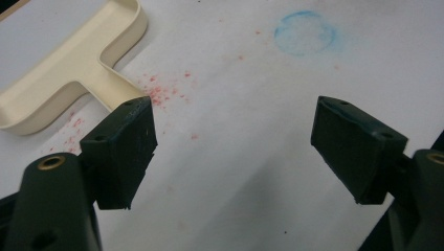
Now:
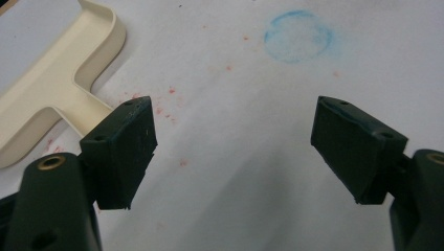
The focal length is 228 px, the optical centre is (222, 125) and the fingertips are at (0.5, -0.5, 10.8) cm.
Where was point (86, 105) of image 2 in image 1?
[110, 81]
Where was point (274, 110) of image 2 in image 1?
[279, 95]
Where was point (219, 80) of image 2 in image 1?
[231, 67]
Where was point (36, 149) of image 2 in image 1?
[59, 119]
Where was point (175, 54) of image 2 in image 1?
[192, 43]
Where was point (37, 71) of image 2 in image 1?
[64, 51]
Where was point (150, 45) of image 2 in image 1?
[169, 34]
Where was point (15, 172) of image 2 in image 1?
[38, 138]
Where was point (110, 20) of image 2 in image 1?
[134, 10]
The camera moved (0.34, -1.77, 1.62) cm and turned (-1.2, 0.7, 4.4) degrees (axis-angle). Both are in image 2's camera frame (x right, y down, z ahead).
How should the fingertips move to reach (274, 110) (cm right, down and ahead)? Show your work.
Same point in image 1: (279, 95)
Lens distortion: small
With the camera's turn undone = (279, 95) rotated by (1.2, -0.7, -4.4) degrees = (274, 86)
Shift in y = 86 - 110 = -24 px
Pixels from centre = 86 - 125 = -39 px
Depth = (focal length × move down - pixels from centre × move ahead) / shift = (228 × (-1.77) - (-39) × 1.62) / (-24) = (-403.56 - (-63.18)) / (-24) = -340.38 / (-24) = 14.2 cm
Right of the camera = (x - centre x) × depth / focal length = (274 - 222) × 14.2 / 228 = 3.2 cm
Down from the camera = (y - centre y) × depth / focal length = (110 - 125) × 14.2 / 228 = -0.9 cm
From the fingertips = (right, down, depth) - fingertips = (3.2, -0.9, 14.2) - (0.5, -0.5, 10.8) = (2.7, -0.4, 3.4) cm
Between the fingers? no
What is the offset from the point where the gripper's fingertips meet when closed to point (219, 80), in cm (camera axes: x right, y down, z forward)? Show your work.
Same point in image 1: (231, 67)
Lens distortion: small
With the camera's turn undone = (231, 67) rotated by (1.2, -0.7, -4.4) degrees = (224, 61)
Shift in y = 61 - 80 = -19 px
Pixels from centre = 61 - 125 = -64 px
Depth = (focal length × move down - pixels from centre × move ahead) / shift = (228 × (-1.77) - (-64) × 1.62) / (-19) = (-403.56 - (-103.68)) / (-19) = -299.88 / (-19) = 15.8 cm
Right of the camera = (x - centre x) × depth / focal length = (219 - 222) × 15.8 / 228 = -0.2 cm
Down from the camera = (y - centre y) × depth / focal length = (80 - 125) × 15.8 / 228 = -3.1 cm
From the fingertips = (right, down, depth) - fingertips = (-0.2, -3.1, 15.8) - (0.5, -0.5, 10.8) = (-0.7, -2.6, 5.0) cm
Between the fingers? no
